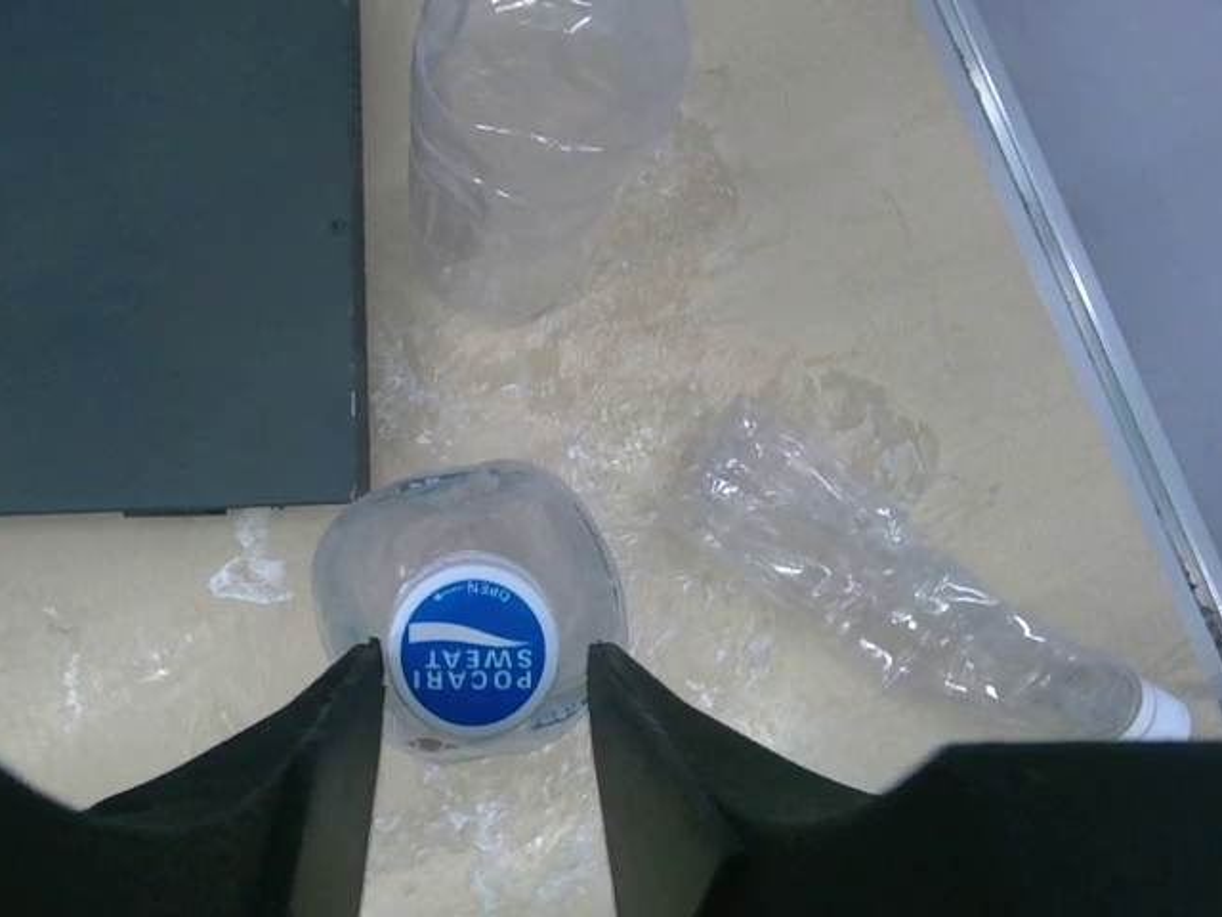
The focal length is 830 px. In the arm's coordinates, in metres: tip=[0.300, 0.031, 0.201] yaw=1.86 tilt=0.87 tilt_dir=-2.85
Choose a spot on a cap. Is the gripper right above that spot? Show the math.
Cap: at (470, 648)
Going straight down, the gripper lands at: (486, 672)
Gap right in the image ~ -0.003 m
Gap up in the image ~ 0.005 m
Image right, in the arm's axes = (cos(yaw), sin(yaw)) = (cos(1.86), sin(1.86)) = (-0.285, 0.958)
Image up, in the arm's axes = (-sin(yaw), cos(yaw)) = (-0.958, -0.285)
Move = gap right * image right + gap up * image up = -0.003 * (-0.285, 0.958) + 0.005 * (-0.958, -0.285) = (-0.004, -0.004) m
Goal = tip + move = (0.300, 0.031) + (-0.004, -0.004) = (0.296, 0.027) m
Length of the move = sqrt((-0.004)**2 + (-0.004)**2) = 0.006 m
Lined up (within 0.02 m)? 0.006 < 0.02, so yes
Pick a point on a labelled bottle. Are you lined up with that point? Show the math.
Labelled bottle: at (808, 535)
Going straight down, the gripper lands at: (486, 672)
Gap right in the image ~ 0.125 m
Gap up in the image ~ 0.033 m
Image right, in the arm's axes = (cos(yaw), sin(yaw)) = (cos(1.86), sin(1.86)) = (-0.285, 0.958)
Image up, in the arm's axes = (-sin(yaw), cos(yaw)) = (-0.958, -0.285)
Move = gap right * image right + gap up * image up = 0.125 * (-0.285, 0.958) + 0.033 * (-0.958, -0.285) = (-0.067, 0.110) m
Goal = tip + move = (0.300, 0.031) + (-0.067, 0.110) = (0.233, 0.141) m
Length of the move = sqrt((-0.067)**2 + 0.110**2) = 0.129 m
Lined up (within 0.02 m)? 0.129 >= 0.02, so no
